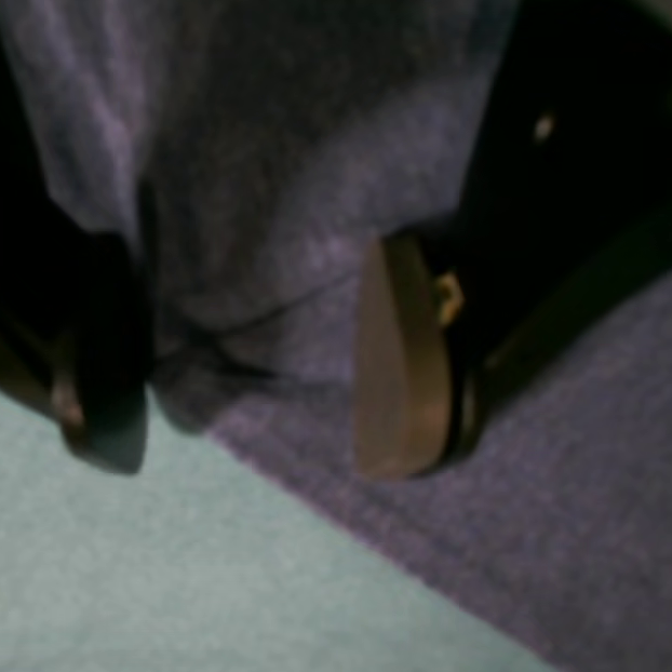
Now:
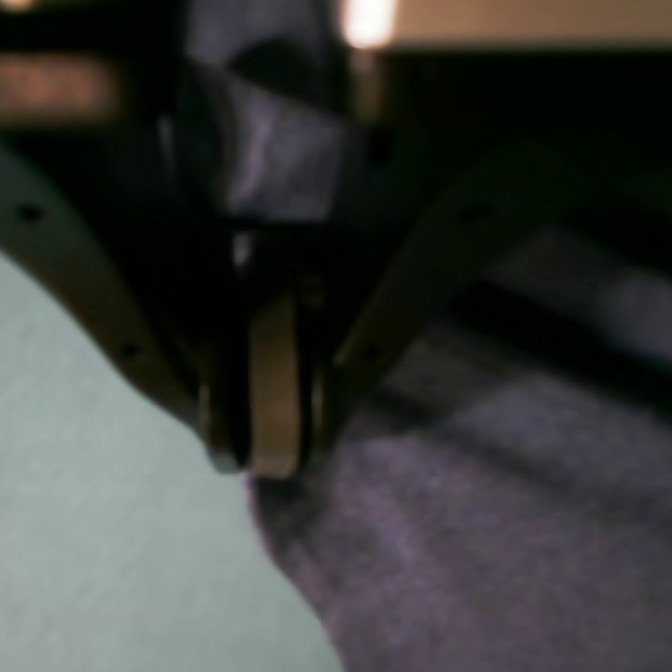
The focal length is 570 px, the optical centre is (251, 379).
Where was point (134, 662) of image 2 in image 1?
[81, 590]
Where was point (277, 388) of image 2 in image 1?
moved
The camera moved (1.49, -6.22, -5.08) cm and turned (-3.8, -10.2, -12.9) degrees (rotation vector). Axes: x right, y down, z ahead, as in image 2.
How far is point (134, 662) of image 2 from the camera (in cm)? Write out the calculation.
Same point in image 1: (81, 590)
Lens distortion: small
Corrected for the turn = (81, 590) rotated by (3.8, 10.2, 12.9) degrees = (153, 511)
Disparity in y = 511 - 662 = -151 px
Pixels from centre = 511 - 379 = 132 px
Depth = (focal length · move down - pixels from centre · move ahead) / disparity = (570 · (-6.22) - 132 · (-5.08)) / (-151) = (-3545.4 - (-670.56)) / (-151) = -2874.84 / (-151) = 19.0 cm
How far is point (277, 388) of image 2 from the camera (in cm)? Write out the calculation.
Same point in image 1: it moved, so can't triangulate
Depth by eye ≈ 9.4 cm
